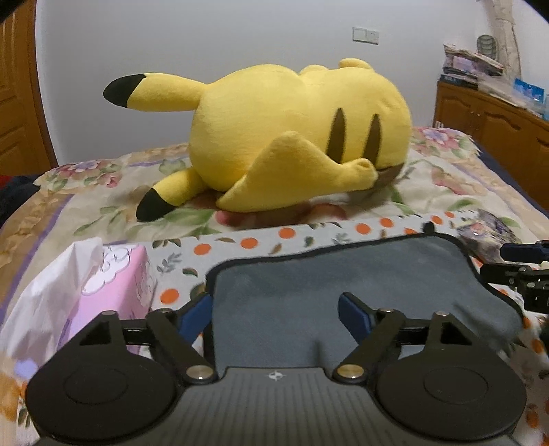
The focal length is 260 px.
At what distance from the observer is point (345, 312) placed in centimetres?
12.9

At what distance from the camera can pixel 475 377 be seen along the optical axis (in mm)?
45

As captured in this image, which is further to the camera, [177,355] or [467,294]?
[467,294]

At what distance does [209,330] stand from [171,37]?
144.9cm

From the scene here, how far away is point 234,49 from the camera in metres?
1.072

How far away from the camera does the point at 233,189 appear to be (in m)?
0.334

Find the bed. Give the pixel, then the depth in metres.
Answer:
[102,191], 0.466 metres

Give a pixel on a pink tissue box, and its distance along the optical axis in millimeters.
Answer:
[116, 284], 178 millimeters

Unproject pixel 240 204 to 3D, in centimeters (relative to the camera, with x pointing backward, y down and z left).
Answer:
(-34.9, -4.7, 5.2)

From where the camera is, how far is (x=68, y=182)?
474 millimetres

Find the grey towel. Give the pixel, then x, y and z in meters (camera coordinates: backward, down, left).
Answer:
(343, 274), at (-0.252, 0.037, -0.067)

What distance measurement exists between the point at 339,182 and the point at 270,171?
10.1 centimetres

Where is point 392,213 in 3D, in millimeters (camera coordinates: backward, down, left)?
(-409, -43, -198)

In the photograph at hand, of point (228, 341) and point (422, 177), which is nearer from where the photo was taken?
point (228, 341)

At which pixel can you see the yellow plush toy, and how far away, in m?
[291,137], 0.266 m

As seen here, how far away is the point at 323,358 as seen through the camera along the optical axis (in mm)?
175

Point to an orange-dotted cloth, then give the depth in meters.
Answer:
[248,244], 0.309 meters

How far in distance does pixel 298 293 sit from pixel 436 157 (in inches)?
25.69

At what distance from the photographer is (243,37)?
1035 mm

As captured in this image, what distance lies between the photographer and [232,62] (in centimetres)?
111.6

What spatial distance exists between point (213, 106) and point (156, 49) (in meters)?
1.182

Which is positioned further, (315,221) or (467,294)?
(315,221)
